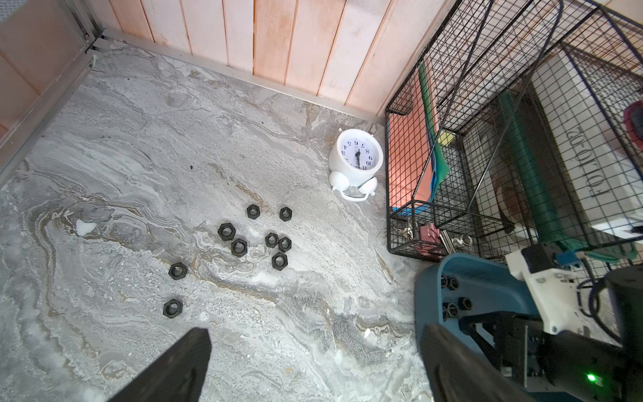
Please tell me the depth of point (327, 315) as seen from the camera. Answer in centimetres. 30.5
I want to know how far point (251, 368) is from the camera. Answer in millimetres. 263
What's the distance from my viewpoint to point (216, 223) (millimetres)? 314
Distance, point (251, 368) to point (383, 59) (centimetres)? 49.1
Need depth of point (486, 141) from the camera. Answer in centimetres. 45.2
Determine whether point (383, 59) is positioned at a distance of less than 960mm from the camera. Yes.
